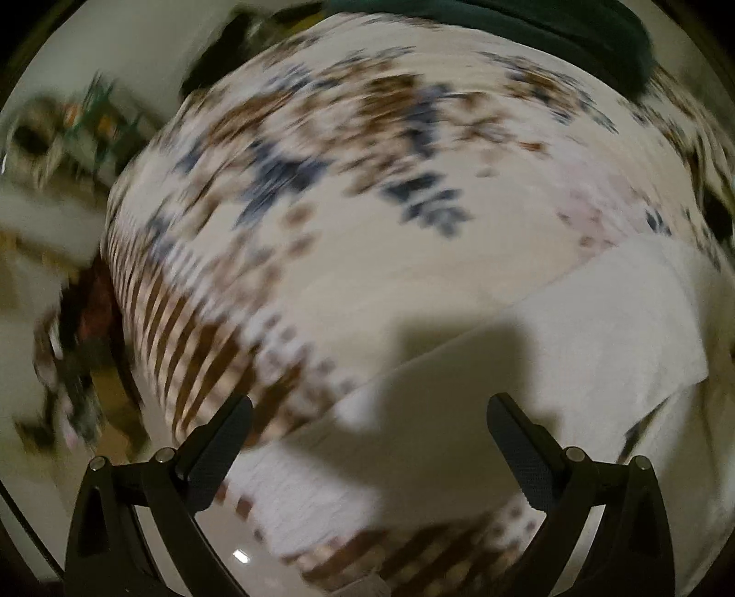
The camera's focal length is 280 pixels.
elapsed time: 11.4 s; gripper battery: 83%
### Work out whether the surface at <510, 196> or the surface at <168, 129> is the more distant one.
The surface at <168, 129> is deeper.

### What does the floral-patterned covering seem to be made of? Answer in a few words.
Soft woven fabric

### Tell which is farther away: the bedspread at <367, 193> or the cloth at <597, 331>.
The bedspread is further away.

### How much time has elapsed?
11.4 s

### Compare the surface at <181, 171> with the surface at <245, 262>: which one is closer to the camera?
Closer: the surface at <245, 262>

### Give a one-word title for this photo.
Bedding

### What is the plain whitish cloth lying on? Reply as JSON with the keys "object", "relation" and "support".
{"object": "plain whitish cloth", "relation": "on", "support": "floral-patterned bedspread"}

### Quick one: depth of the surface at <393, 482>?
It's 14.2 centimetres away.

